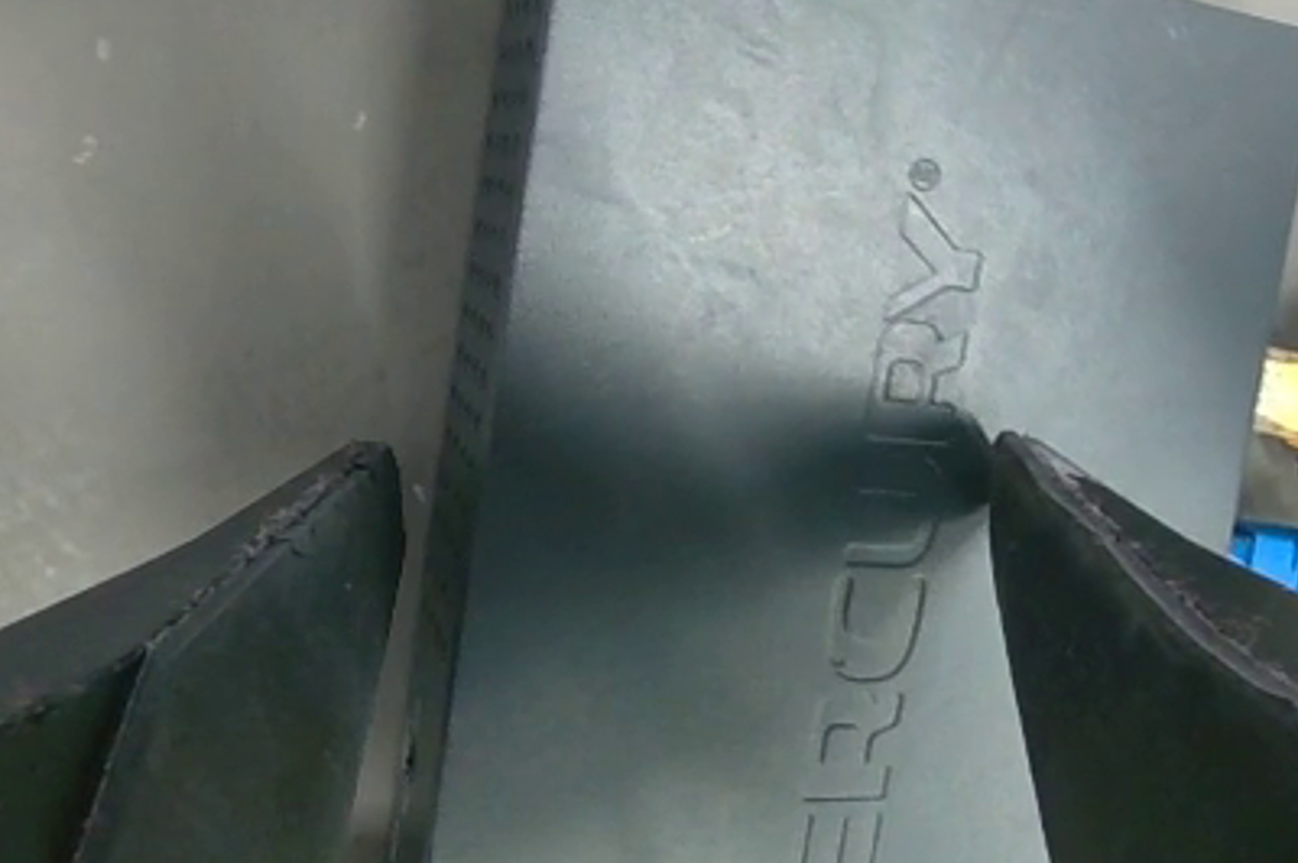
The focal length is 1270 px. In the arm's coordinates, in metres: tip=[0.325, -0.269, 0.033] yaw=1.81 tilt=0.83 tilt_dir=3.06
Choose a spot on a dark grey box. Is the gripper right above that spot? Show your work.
Dark grey box: at (842, 186)
Spot straight below the gripper: (690, 473)
Gap right in the picture ≈ 0.014 m
Gap up in the picture ≈ 0.033 m
Picture right, in the arm's axes = (cos(yaw), sin(yaw)) = (cos(1.81), sin(1.81)) = (-0.237, 0.972)
Picture up, in the arm's axes = (-sin(yaw), cos(yaw)) = (-0.972, -0.237)
Move = gap right · picture right + gap up · picture up = 0.014 · (-0.237, 0.972) + 0.033 · (-0.972, -0.237) = (-0.035, 0.006) m
Target = tip + move = (0.325, -0.269) + (-0.035, 0.006) = (0.290, -0.263) m
Length of the move = √((-0.035)² + 0.006²) = 0.036 m
Lined up (within 0.02 m)? 0.036 ≥ 0.02, so no
